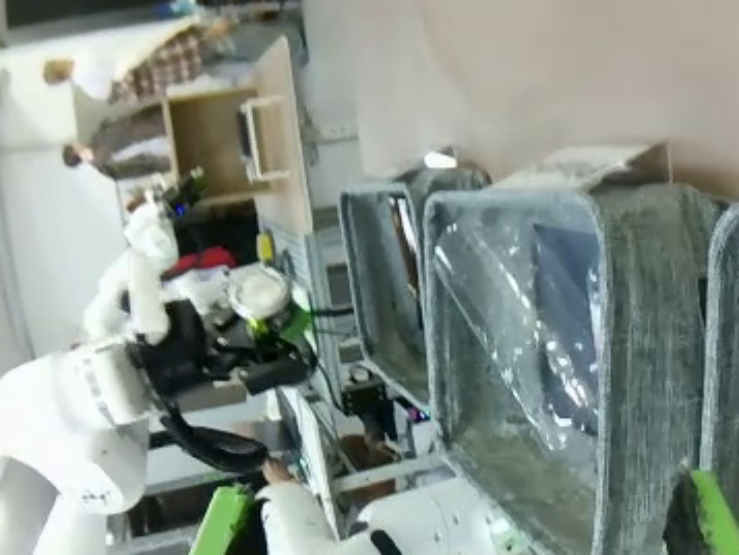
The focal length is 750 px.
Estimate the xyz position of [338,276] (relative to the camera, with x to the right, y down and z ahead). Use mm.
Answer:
(-97, -3, 2311)

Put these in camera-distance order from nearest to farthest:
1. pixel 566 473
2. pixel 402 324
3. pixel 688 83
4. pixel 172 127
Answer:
pixel 688 83 < pixel 566 473 < pixel 402 324 < pixel 172 127

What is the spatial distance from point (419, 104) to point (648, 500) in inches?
21.70

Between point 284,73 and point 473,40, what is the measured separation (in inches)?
64.16

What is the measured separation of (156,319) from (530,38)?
15.67 inches

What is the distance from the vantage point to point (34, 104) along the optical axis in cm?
527.8

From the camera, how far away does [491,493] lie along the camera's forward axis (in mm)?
520

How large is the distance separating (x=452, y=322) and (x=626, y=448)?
28.1cm

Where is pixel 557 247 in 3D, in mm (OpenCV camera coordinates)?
(143, -23, 557)

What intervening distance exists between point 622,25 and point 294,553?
72.7cm

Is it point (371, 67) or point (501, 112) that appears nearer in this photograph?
point (501, 112)

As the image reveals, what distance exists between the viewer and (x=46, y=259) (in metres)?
5.28

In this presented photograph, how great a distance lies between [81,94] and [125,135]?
2.471 feet

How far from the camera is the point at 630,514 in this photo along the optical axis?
0.36 meters

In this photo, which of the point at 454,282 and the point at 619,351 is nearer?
the point at 619,351

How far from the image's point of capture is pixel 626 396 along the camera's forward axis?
352 millimetres

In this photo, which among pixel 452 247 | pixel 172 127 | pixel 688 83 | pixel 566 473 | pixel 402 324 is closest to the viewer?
pixel 688 83

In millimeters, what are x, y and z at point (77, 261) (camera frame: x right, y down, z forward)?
(-2174, -121, 5302)

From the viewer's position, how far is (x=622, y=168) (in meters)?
0.42

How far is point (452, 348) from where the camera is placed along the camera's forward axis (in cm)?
62.8

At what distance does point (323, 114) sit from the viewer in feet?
7.56

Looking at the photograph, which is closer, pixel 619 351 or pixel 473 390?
pixel 619 351

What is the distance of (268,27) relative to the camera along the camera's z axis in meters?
4.54
